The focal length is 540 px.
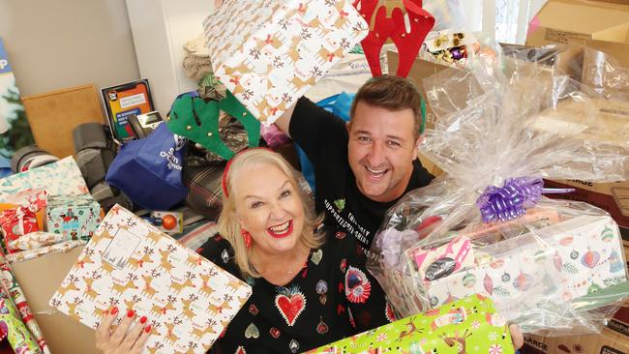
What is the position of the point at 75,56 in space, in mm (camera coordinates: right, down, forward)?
(-1420, -717, 3232)

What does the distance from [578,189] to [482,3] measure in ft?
7.30

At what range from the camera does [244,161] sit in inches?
57.9

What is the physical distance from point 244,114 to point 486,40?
0.91 m

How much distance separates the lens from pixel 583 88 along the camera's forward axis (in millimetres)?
1398

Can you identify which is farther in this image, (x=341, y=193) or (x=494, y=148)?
(x=341, y=193)

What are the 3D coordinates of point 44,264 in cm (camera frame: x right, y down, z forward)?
(-85, 28, 171)

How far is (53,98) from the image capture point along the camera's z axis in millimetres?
3109

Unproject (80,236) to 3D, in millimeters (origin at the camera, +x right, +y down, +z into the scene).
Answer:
(-864, 220, 2008)

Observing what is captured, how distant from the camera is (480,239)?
116cm

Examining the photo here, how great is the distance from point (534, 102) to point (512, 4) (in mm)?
2182

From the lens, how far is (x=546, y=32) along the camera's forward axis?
6.79ft

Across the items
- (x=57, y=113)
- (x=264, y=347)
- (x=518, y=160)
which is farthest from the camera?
(x=57, y=113)

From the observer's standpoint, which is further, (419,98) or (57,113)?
(57,113)

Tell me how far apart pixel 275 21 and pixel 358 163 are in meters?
0.60

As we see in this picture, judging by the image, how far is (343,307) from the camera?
4.88ft

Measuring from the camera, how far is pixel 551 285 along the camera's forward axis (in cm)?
111

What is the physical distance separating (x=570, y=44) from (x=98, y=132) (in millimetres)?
2399

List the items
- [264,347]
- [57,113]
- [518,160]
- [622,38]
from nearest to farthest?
[518,160]
[264,347]
[622,38]
[57,113]

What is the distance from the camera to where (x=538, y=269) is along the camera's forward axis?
3.61 ft

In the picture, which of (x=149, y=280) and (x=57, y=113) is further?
(x=57, y=113)

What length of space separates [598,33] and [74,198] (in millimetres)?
2065

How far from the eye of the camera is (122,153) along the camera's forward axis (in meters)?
2.43
